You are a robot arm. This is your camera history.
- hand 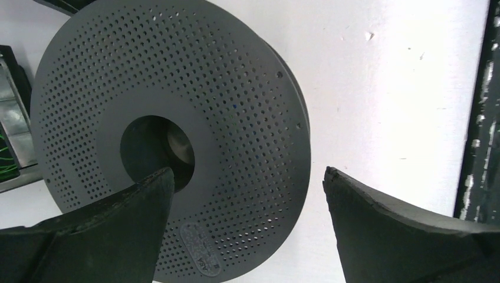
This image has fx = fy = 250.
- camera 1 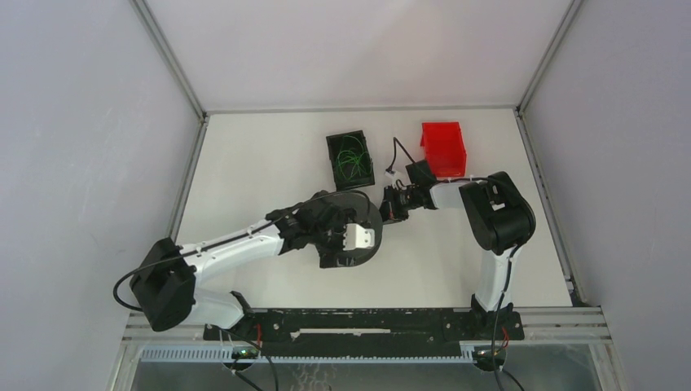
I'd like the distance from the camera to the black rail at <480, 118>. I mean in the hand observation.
17.8 cm
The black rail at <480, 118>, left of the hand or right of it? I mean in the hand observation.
right
